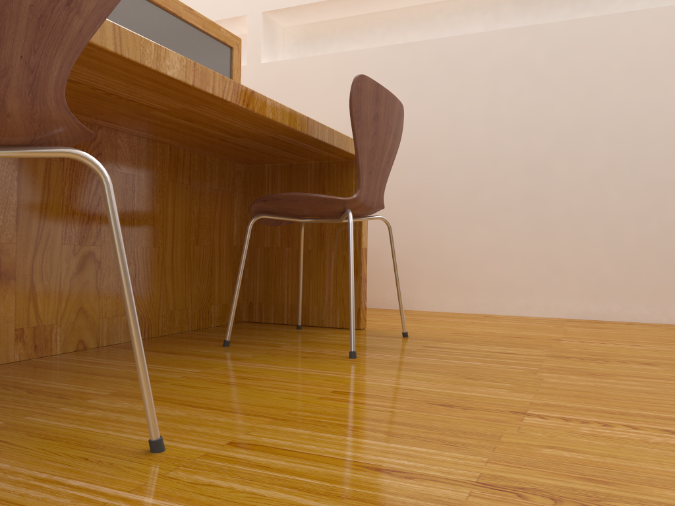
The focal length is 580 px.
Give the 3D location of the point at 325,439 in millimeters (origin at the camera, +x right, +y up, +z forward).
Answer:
(-16, -245, 770)

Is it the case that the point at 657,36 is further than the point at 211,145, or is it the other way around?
the point at 657,36

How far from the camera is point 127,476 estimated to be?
2.07ft

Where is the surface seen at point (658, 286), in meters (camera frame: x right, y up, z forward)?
(1.22, -0.13, 2.22)

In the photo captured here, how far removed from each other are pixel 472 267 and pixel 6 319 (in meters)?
1.81

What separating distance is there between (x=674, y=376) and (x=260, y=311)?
4.21 feet

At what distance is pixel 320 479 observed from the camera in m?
0.63

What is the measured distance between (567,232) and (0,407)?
2.08m

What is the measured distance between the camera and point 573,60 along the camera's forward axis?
235 centimetres

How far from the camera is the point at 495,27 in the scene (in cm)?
270

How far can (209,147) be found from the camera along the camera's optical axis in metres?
1.75

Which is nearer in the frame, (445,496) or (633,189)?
(445,496)

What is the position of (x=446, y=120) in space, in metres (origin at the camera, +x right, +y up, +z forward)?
(0.48, 0.58, 2.56)

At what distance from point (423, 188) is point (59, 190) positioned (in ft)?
5.31

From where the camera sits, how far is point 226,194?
1.98 m

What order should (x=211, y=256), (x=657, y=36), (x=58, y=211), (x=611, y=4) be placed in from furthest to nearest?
(x=611, y=4) > (x=657, y=36) > (x=211, y=256) > (x=58, y=211)

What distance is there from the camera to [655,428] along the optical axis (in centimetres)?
84

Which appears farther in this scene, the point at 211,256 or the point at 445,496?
the point at 211,256

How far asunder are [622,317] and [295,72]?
6.03 feet

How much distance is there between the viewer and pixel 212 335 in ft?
5.65

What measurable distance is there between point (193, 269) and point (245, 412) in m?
1.00

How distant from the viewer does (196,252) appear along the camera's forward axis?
1.83m

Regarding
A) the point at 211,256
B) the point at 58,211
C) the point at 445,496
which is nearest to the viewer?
the point at 445,496
